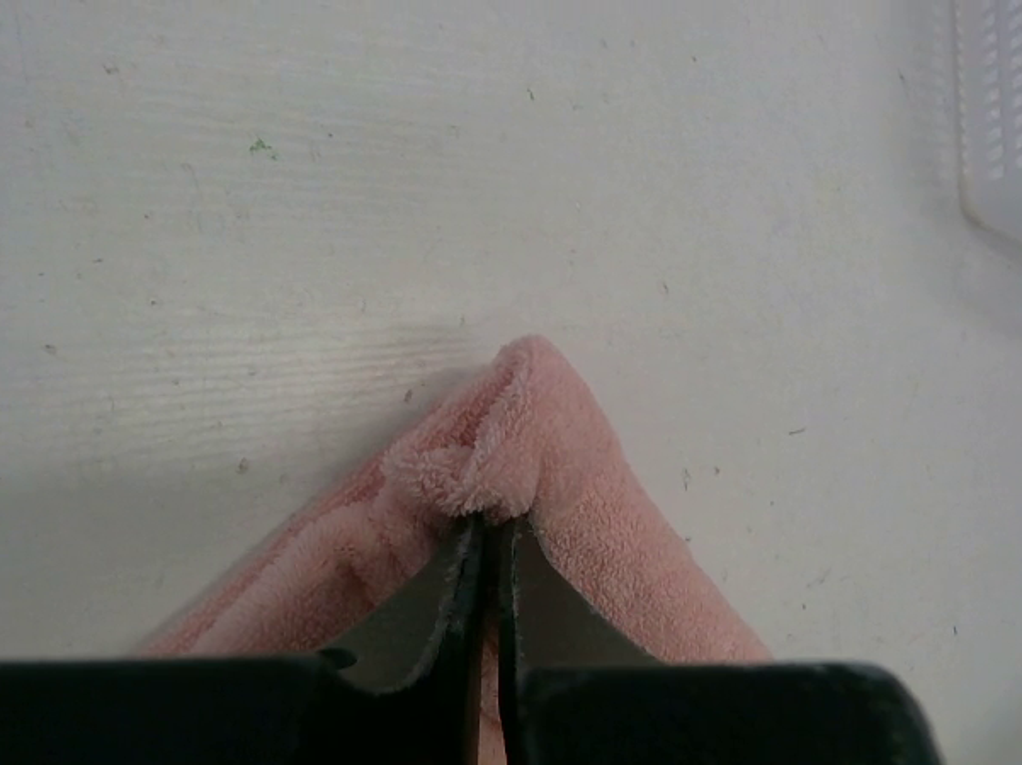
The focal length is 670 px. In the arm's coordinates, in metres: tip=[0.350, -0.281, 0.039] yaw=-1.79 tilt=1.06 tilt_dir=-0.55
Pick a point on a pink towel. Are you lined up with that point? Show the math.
Pink towel: pixel (519, 441)
Spot straight below the gripper: (444, 519)
Offset right in the image ≈ 0.000 m
Offset up in the image ≈ 0.017 m
Image right, in the arm's axes = (cos(yaw), sin(yaw)) = (cos(-1.79), sin(-1.79)) = (-0.217, -0.976)
Image up, in the arm's axes = (-sin(yaw), cos(yaw)) = (0.976, -0.217)
Move = offset right × image right + offset up × image up = 0.000 × (-0.217, -0.976) + 0.017 × (0.976, -0.217) = (0.017, -0.004) m
New position = tip + move = (0.350, -0.281) + (0.017, -0.004) = (0.367, -0.285) m
Distance to move = √(0.017² + (-0.004)²) = 0.017 m
Lined up (within 0.02 m)? 0.017 < 0.02, so yes
